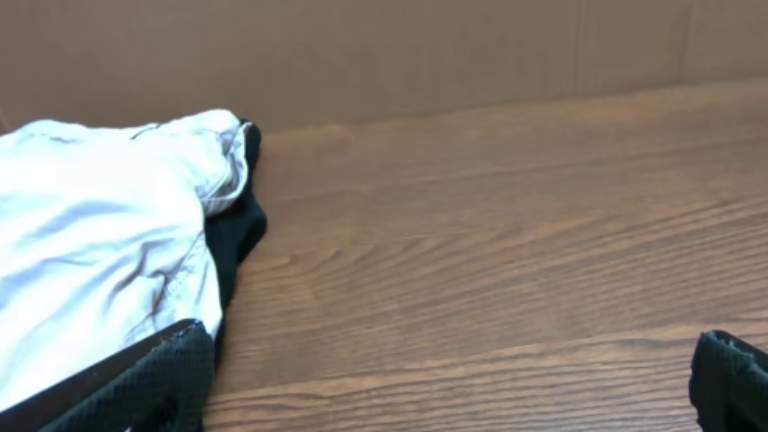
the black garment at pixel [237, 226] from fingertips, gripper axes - Left by 17.3 cm, down by 14.2 cm, forward by 26.6 cm.
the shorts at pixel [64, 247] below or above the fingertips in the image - Above.
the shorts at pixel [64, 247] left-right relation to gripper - Left.
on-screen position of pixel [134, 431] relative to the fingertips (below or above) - Below.
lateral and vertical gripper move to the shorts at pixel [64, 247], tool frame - Left by 22.8 cm, down by 9.6 cm.
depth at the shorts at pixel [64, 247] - 29.0 cm.
